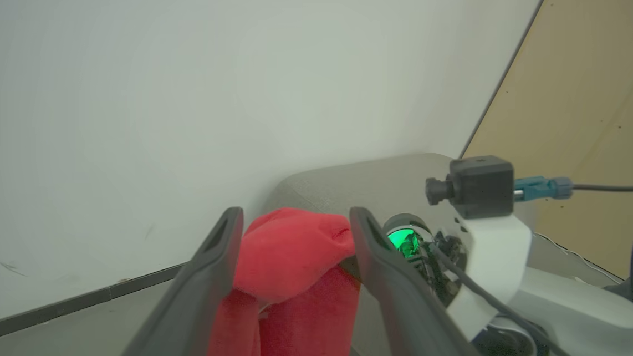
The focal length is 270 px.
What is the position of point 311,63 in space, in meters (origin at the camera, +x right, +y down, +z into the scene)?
(-0.013, -0.291, 0.689)

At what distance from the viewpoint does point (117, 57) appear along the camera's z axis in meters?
0.412

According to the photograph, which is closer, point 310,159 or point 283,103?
point 283,103

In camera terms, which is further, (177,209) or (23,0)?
(177,209)

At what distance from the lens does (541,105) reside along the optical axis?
1513 mm

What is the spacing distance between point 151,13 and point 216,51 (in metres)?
0.125

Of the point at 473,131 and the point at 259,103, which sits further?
the point at 473,131

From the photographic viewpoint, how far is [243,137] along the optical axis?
666 millimetres

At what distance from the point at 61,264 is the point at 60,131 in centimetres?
30.0

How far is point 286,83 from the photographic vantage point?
26.29 inches

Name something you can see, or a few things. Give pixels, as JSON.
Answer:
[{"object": "tan panel", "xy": [585, 96]}, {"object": "clothing", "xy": [291, 256]}]

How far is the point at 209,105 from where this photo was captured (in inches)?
22.17

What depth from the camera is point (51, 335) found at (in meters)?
0.497

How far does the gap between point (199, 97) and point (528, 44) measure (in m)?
1.790

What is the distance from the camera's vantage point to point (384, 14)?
30.23 inches

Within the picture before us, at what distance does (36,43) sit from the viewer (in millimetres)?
337

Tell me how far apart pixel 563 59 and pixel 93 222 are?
2.019m

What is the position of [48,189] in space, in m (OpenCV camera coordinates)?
(-0.471, 0.021, 0.437)
